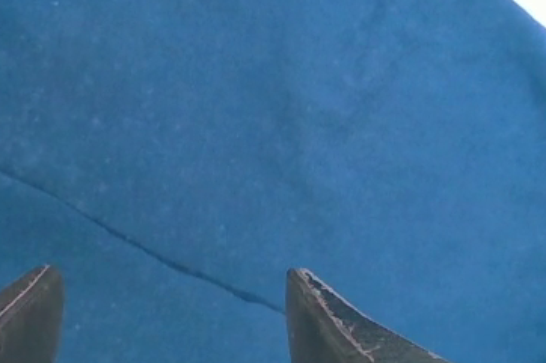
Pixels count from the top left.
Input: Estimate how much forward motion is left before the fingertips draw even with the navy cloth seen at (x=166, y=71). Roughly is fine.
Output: Approximately 12 cm.
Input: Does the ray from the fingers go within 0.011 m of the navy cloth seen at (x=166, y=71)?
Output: No.
